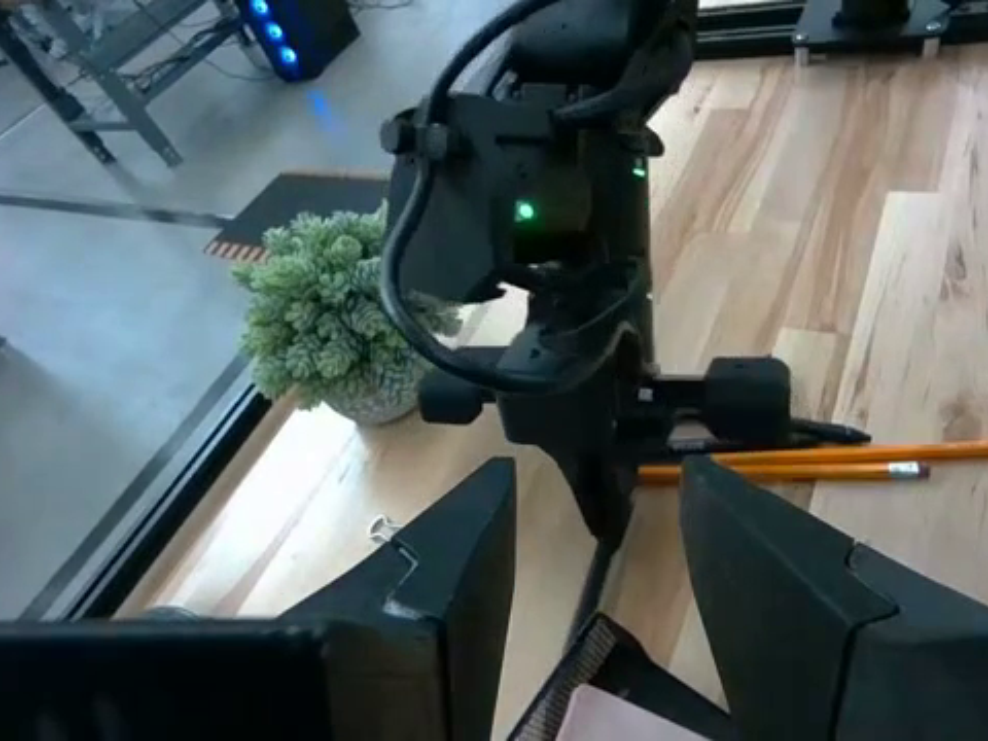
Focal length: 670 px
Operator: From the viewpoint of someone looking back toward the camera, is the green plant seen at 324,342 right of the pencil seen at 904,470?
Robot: Yes
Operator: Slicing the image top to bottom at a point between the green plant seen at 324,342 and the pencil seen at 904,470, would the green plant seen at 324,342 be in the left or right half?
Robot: Left
